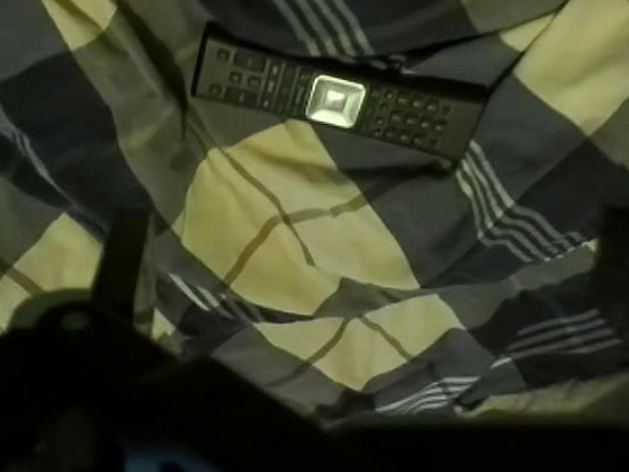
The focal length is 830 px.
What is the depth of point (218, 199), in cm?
60.0
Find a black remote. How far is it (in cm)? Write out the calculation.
Pixel: (416, 113)
Edges: (200, 59), (474, 126)
Size in pixels = sqrt((474 - 200)**2 + (126 - 59)**2) = 282 px
True size ~ 18.3 cm
Distance = focal length * true size / size in pixels = 830 * 18.3 / 282 = 53.9 cm
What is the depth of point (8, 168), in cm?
58.9
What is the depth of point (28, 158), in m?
0.552
